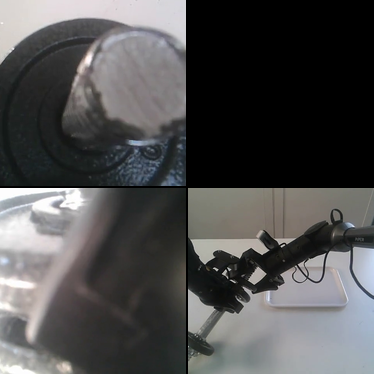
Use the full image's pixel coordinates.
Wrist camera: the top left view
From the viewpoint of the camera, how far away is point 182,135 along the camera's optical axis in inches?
4.05

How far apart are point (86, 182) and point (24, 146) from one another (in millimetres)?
24

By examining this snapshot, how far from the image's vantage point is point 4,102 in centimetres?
9.9

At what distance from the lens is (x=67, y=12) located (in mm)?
366

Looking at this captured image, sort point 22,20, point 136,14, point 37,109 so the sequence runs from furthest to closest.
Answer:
1. point 22,20
2. point 136,14
3. point 37,109

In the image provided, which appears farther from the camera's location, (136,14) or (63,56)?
(136,14)

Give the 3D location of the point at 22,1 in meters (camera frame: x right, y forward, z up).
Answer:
(-0.127, 0.496, 0.167)

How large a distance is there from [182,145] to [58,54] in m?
0.057

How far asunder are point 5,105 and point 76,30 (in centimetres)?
3.8

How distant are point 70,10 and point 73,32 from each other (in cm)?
26.9

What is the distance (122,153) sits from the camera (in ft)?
0.326

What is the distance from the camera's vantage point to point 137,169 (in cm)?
10.0

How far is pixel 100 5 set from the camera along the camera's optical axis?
1.001ft

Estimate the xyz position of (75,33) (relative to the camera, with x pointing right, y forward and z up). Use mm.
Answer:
(-7, 105, 23)

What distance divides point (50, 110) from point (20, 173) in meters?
0.023

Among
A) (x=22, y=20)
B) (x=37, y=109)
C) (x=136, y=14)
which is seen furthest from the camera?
(x=22, y=20)

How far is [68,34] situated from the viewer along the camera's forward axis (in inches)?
4.12

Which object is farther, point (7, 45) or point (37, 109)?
point (7, 45)

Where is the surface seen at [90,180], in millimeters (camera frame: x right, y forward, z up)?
(-1, 97, -30)

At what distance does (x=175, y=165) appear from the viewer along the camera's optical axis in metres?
0.101

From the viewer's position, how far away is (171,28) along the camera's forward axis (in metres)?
0.228

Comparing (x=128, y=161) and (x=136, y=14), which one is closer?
(x=128, y=161)

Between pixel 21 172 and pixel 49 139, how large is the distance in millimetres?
14
